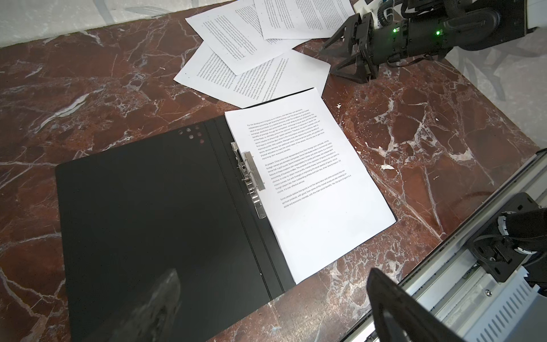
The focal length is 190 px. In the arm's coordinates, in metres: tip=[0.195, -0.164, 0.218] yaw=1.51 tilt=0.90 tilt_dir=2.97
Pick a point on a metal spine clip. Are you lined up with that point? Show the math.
Metal spine clip: at (246, 163)
Where the gripper would land if it went straight down: (251, 270)
Offset right in the image ≈ -0.016 m
Offset up in the image ≈ 0.161 m
Image right, in the arm's axes = (cos(yaw), sin(yaw)) = (cos(1.51), sin(1.51)) = (0.061, 0.998)
Image up, in the arm's axes = (-sin(yaw), cos(yaw)) = (-0.998, 0.061)
Move = offset right × image right + offset up × image up = -0.016 × (0.061, 0.998) + 0.161 × (-0.998, 0.061) = (-0.162, -0.006) m
New position = tip + move = (0.195, -0.164) + (-0.162, -0.006) = (0.033, -0.170) m
Distance to move = √((-0.162)² + (-0.006)²) = 0.162 m
Lined up (within 0.02 m)? 0.162 ≥ 0.02, so no
